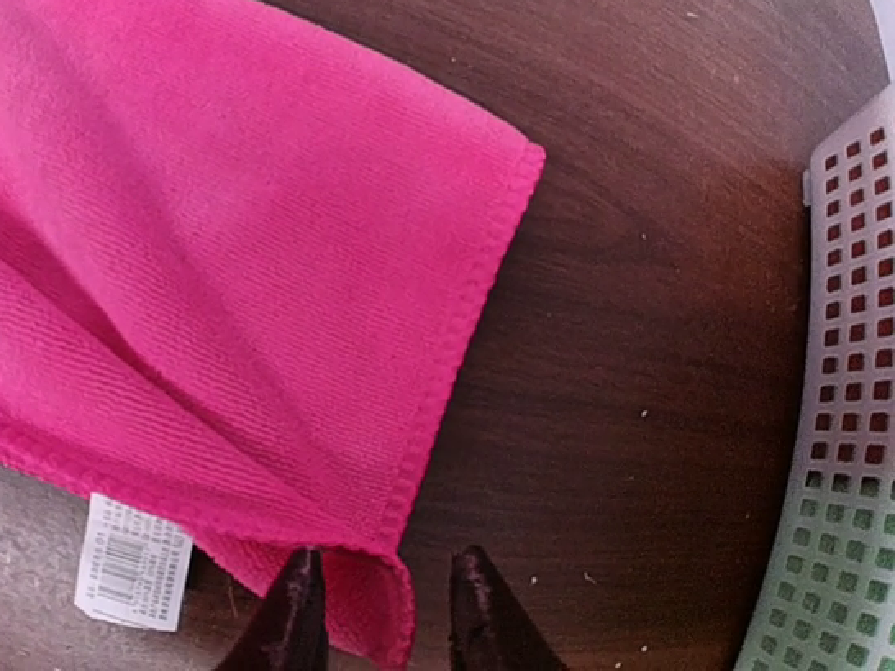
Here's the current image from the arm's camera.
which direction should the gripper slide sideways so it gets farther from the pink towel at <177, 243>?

right

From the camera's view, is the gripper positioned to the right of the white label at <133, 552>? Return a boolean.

true

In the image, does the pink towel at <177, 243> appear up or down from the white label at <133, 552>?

up

